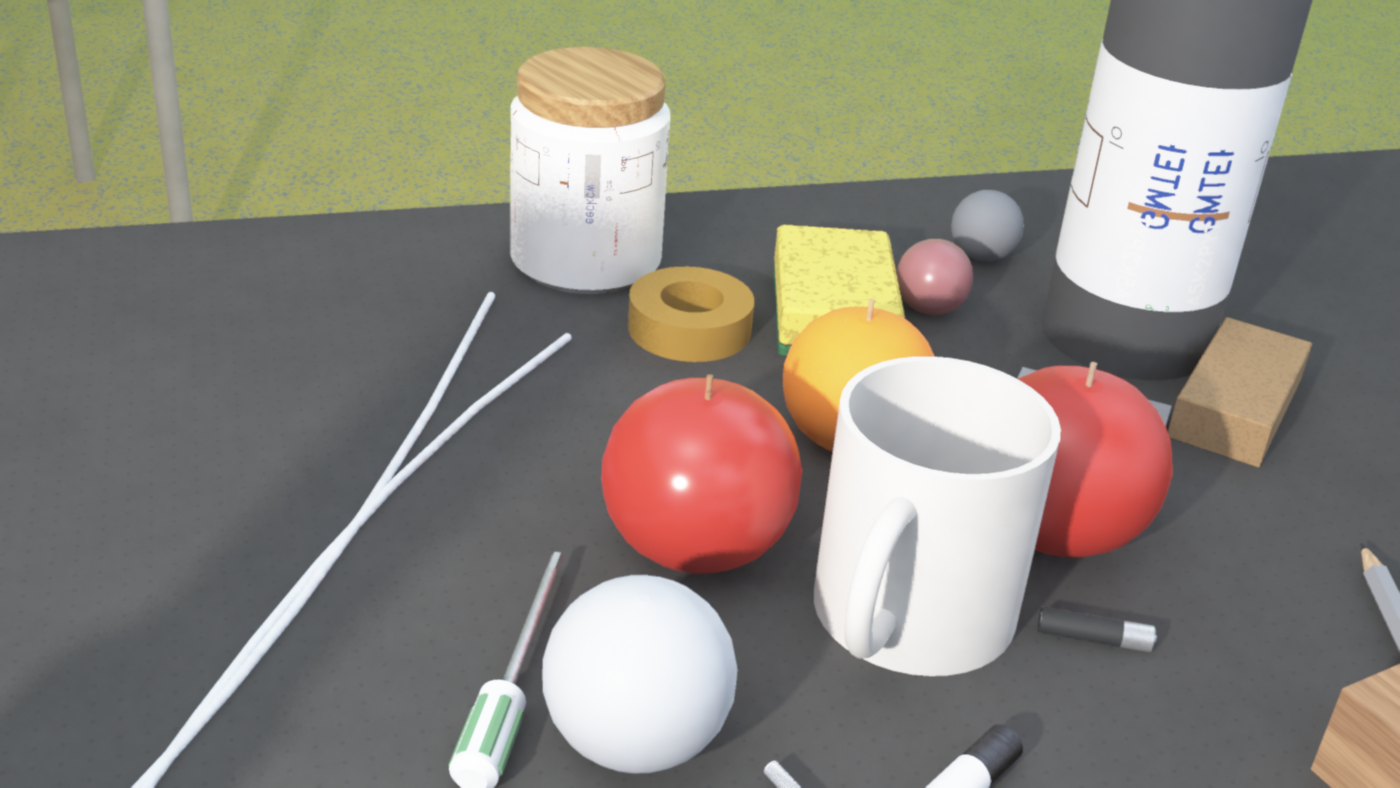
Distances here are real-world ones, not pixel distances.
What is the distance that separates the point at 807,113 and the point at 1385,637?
2118mm

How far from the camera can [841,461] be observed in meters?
0.584

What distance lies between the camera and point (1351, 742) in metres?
0.554

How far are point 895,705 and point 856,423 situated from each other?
10.8cm

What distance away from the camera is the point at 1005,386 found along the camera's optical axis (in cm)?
61.1

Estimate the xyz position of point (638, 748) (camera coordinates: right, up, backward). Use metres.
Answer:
(-0.020, -0.116, -0.517)

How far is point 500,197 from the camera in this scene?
2.332 meters

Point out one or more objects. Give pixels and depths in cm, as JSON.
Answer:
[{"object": "jar", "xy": [588, 169], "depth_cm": 78.4}]

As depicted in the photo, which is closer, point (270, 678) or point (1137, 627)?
point (270, 678)

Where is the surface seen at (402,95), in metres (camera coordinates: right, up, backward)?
(-0.493, 0.494, -2.623)

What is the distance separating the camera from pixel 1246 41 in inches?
27.53

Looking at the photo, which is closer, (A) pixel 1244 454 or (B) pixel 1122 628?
(B) pixel 1122 628

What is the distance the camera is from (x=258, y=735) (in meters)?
0.553

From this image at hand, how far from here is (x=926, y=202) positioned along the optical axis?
0.951 metres

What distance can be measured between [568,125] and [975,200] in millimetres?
237

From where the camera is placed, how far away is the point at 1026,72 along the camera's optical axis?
2908mm

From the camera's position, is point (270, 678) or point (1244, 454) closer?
point (270, 678)

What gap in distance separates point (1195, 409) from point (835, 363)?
7.14 inches
